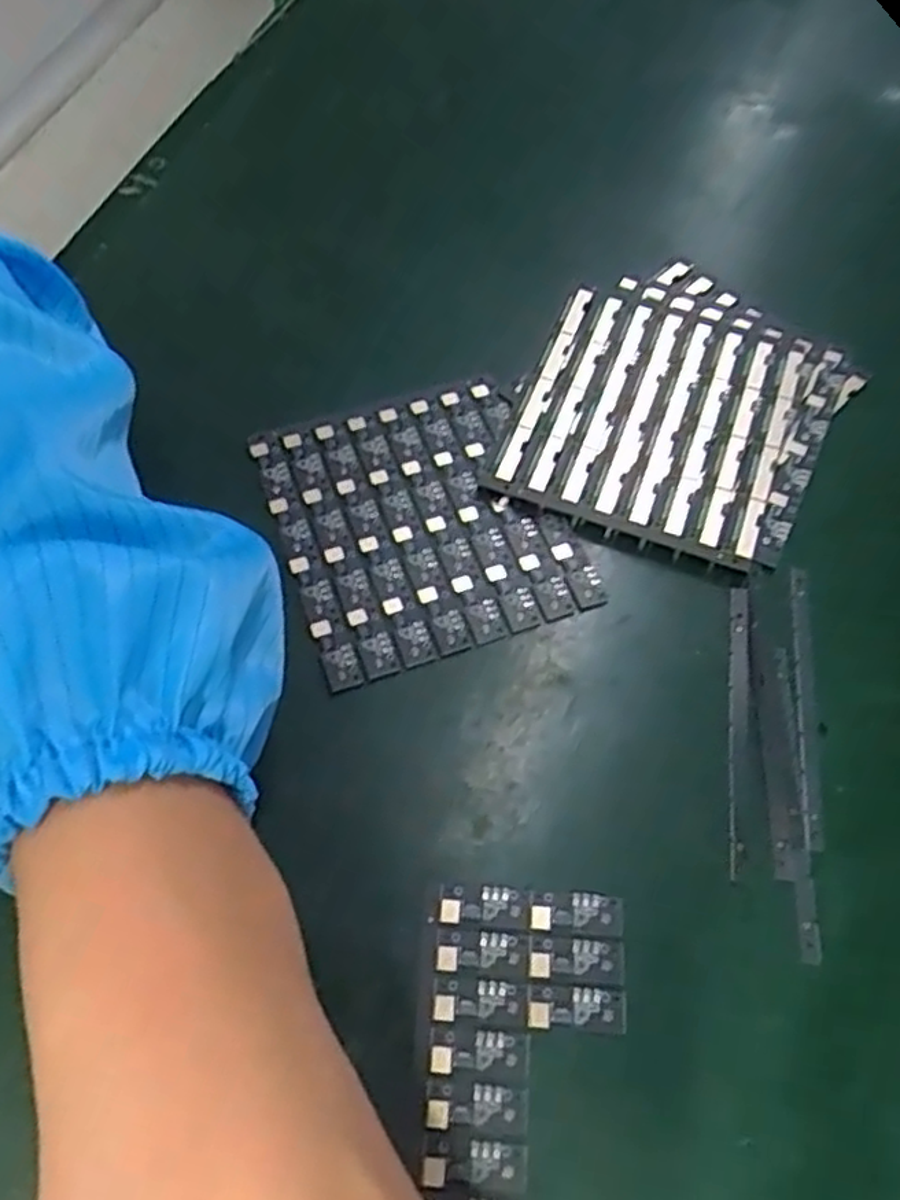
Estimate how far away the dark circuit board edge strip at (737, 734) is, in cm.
27.1
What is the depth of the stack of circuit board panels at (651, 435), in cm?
32.5
